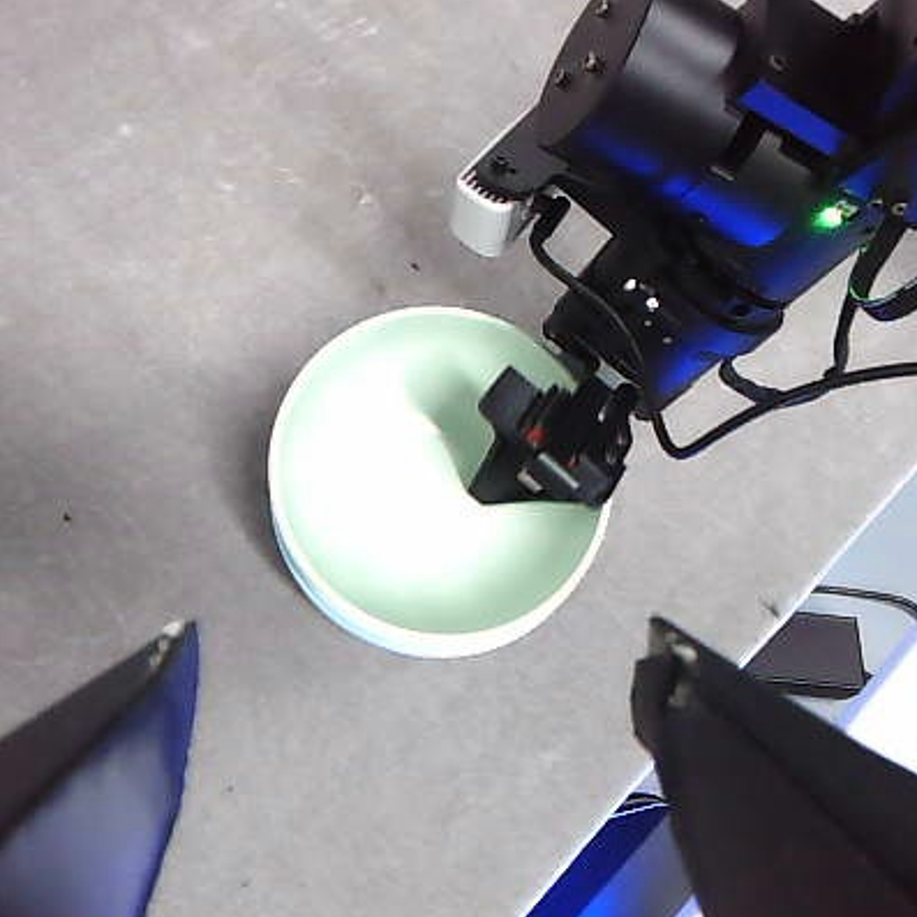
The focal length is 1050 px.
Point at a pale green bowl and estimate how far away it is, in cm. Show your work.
Position in the image: (382, 437)
Edges: (383, 315), (478, 653)
Size in the image = sqrt((478 - 383)**2 + (653 - 315)**2) = 351 px
Physical size ~ 15.2 cm
Depth = focal length * physical size / size in the image = 1050 * 15.2 / 351 = 45.5 cm
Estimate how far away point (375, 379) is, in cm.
47.2
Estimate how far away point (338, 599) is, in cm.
41.0
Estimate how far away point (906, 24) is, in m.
0.283
